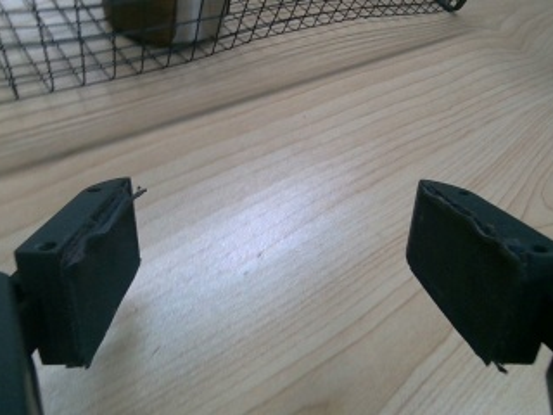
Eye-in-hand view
Operator: Quick check: how far is the surface at (12, 68) from the surface at (552, 57)? No need to be exact.
Robot: About 39 cm
Operator: please estimate depth for the surface at (161, 189)
No need to be exact.
Robot: About 15 cm
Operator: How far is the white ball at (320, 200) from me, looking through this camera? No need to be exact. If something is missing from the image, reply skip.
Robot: skip
